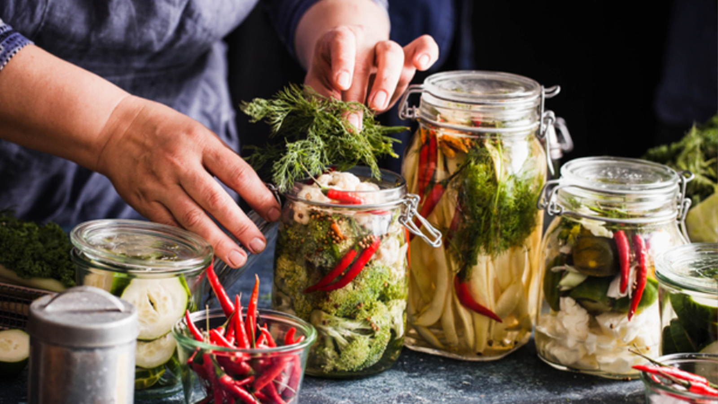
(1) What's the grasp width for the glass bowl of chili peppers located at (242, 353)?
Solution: About 8.3 cm across.
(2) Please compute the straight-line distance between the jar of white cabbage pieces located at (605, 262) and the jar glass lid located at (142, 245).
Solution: Around 33.9 cm, point to point.
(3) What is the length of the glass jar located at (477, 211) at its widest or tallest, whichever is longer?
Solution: I'd guess 22.5 cm.
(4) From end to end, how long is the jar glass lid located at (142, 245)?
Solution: That's around 10.0 cm.
